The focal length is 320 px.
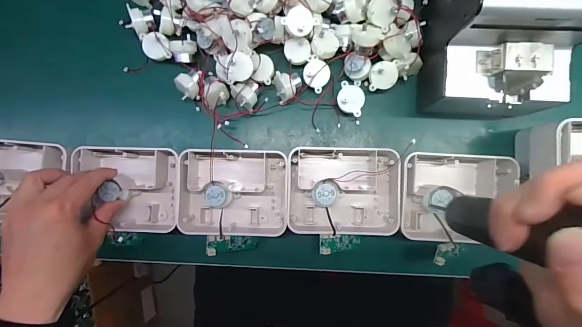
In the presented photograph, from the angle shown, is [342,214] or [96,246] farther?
[342,214]

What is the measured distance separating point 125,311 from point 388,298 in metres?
0.84

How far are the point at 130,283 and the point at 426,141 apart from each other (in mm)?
953

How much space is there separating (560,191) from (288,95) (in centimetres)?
28.4

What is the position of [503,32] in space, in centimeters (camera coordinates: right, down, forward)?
(21.0, -13.0, 31.8)

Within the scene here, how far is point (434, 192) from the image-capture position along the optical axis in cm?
36.5

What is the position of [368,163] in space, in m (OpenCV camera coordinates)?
(0.097, 0.000, 0.404)

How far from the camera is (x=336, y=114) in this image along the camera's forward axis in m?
0.41

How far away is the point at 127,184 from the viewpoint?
0.39 metres

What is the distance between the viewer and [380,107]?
1.324 ft

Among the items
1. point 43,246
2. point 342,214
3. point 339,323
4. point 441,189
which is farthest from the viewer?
point 339,323

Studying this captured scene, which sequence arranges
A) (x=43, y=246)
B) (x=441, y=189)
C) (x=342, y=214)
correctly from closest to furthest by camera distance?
(x=43, y=246) → (x=441, y=189) → (x=342, y=214)

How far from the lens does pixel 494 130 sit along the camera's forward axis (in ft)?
1.31

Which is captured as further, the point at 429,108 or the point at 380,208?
the point at 380,208

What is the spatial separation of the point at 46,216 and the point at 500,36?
18.58 inches

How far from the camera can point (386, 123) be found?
0.41 metres

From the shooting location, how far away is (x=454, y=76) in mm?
327

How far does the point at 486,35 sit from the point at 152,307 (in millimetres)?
1139

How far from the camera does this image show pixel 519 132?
390 millimetres

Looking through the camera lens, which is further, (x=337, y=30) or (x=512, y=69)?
(x=337, y=30)

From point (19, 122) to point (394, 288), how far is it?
58.5cm

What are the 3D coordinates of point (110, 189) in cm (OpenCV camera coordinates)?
(-21.1, 3.1, 37.6)

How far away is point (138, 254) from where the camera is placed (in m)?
0.41
